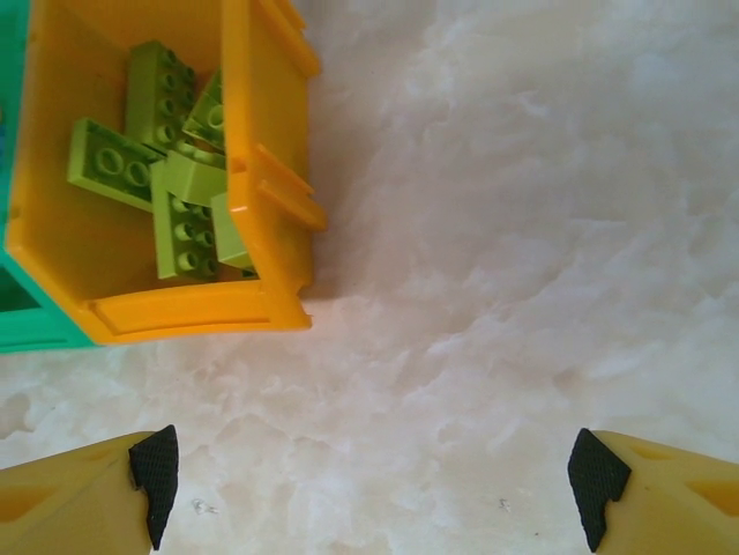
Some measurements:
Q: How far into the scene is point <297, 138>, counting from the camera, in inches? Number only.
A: 9.1
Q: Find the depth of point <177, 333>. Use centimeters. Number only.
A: 21.6
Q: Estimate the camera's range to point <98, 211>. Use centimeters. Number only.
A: 23.0
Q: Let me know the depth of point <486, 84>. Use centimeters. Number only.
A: 22.0
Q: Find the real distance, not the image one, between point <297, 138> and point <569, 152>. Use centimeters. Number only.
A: 13.0
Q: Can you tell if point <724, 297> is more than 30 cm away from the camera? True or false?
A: false
